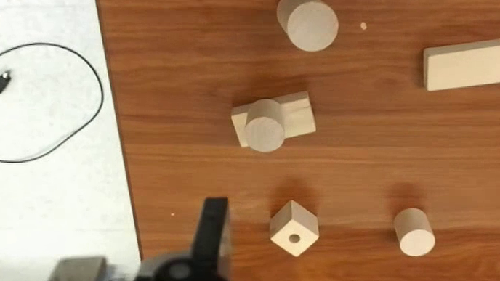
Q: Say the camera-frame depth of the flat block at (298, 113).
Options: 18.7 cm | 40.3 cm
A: 40.3 cm
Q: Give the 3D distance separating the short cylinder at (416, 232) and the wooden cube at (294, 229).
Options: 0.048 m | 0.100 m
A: 0.100 m
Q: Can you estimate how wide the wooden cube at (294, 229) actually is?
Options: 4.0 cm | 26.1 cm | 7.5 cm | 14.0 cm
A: 4.0 cm
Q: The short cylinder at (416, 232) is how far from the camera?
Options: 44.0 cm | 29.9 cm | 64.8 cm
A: 44.0 cm
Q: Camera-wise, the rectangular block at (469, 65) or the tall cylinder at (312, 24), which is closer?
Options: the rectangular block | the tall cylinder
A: the tall cylinder
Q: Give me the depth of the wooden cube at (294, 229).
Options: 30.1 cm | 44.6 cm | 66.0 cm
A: 44.6 cm
